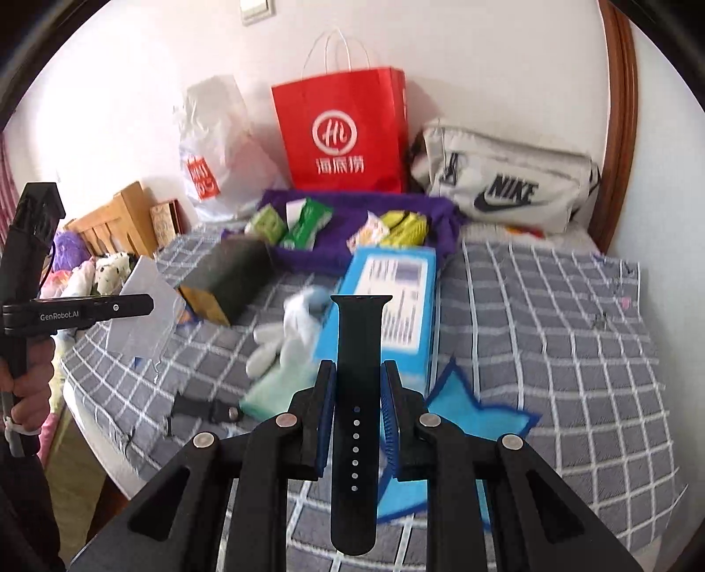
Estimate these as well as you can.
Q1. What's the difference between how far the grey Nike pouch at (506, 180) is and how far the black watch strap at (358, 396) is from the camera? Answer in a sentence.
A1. The range offset of the grey Nike pouch at (506, 180) beyond the black watch strap at (358, 396) is 26.0 centimetres.

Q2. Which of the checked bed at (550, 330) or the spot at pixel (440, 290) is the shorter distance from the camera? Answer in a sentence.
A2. The nearer to the camera, of the checked bed at (550, 330) and the spot at pixel (440, 290), is the checked bed at (550, 330).

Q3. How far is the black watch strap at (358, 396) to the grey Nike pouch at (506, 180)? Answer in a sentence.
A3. The actual distance between the black watch strap at (358, 396) and the grey Nike pouch at (506, 180) is close to 43.4 centimetres.

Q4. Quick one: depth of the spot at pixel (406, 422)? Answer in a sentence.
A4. The distance between the camera and the spot at pixel (406, 422) comes out to 8.2 centimetres.

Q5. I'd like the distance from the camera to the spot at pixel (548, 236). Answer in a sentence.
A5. Along the camera's viewing axis, the spot at pixel (548, 236) is 40.1 centimetres out.

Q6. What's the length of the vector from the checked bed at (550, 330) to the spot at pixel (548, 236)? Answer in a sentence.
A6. A string stretched from the checked bed at (550, 330) to the spot at pixel (548, 236) would measure 25.1 centimetres.

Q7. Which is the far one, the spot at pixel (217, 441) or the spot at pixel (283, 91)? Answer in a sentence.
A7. Of the spot at pixel (217, 441) and the spot at pixel (283, 91), the more remote from the camera is the spot at pixel (283, 91).

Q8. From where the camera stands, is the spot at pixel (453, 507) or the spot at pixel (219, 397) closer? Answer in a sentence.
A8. For the spot at pixel (453, 507) versus the spot at pixel (219, 397), closer to the camera is the spot at pixel (453, 507).

